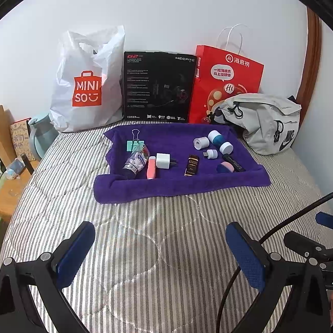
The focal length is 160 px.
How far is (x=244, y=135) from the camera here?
1.482ft

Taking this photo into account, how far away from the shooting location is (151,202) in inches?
10.94

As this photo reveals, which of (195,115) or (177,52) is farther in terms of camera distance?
(195,115)

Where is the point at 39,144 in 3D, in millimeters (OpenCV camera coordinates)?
(-439, -87, 410)

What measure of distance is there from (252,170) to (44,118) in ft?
2.114

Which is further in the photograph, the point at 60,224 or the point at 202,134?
the point at 202,134

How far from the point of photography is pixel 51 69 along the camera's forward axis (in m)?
0.376

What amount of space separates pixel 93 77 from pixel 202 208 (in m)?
0.408

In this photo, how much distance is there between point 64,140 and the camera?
40.7 cm

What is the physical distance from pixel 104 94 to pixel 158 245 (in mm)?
389

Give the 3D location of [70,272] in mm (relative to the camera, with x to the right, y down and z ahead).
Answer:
(-53, 57, 59)

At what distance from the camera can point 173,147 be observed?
402mm

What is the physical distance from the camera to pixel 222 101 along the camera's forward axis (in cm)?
44.7

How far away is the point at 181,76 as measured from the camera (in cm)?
41.1

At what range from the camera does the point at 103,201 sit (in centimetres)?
25.9

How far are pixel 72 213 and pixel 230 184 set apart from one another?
318 mm

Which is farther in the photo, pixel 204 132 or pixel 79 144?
pixel 204 132
